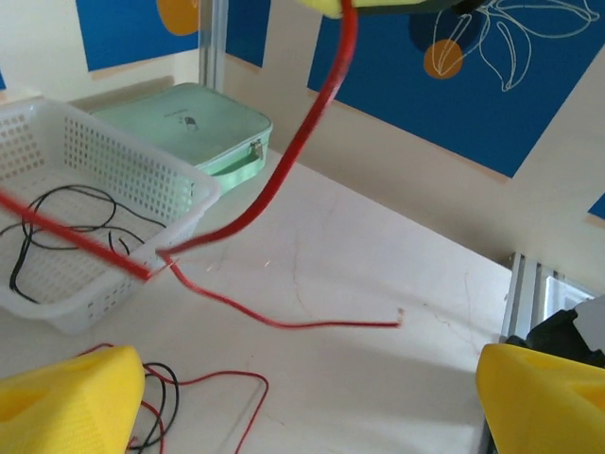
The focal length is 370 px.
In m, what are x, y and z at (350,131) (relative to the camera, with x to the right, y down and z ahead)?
(0.094, -0.188, 0.741)

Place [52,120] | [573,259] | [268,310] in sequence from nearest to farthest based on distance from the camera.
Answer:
[268,310]
[52,120]
[573,259]

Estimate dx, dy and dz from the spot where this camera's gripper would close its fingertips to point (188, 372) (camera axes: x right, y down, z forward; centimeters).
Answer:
(-12.7, 12.4, 31.0)

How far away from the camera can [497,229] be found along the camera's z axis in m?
0.686

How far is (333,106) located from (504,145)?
0.317m

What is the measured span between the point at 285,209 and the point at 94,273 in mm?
306

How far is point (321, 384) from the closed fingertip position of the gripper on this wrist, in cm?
36.2

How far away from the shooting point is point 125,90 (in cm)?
68.1

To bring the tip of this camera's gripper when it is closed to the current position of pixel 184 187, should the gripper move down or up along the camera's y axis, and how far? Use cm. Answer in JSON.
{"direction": "up", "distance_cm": 8.8}

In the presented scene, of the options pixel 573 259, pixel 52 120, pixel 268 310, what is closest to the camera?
pixel 268 310

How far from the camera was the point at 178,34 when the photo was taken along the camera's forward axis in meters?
0.720

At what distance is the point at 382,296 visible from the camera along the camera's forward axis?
1.774 ft

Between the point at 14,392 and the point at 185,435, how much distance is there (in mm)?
338

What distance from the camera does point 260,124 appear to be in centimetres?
66.2

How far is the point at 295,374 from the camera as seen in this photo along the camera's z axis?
0.427 meters

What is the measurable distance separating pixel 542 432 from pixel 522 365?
12 millimetres

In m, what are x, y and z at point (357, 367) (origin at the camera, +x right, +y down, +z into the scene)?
(0.066, 0.171, 0.450)

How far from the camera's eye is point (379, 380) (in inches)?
17.43

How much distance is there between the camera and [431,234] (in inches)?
26.54

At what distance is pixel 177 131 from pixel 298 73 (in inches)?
11.16

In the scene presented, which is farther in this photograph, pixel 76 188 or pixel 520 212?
pixel 520 212

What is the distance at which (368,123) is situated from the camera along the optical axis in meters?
0.714

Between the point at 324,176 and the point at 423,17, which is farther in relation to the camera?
the point at 324,176

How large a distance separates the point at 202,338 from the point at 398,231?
386mm

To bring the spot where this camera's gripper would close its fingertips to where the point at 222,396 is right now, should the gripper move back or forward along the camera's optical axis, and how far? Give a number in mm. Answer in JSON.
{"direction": "forward", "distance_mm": 299}

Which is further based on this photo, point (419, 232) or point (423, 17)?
point (419, 232)

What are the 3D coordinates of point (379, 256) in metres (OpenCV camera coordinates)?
(0.124, 0.049, 0.603)
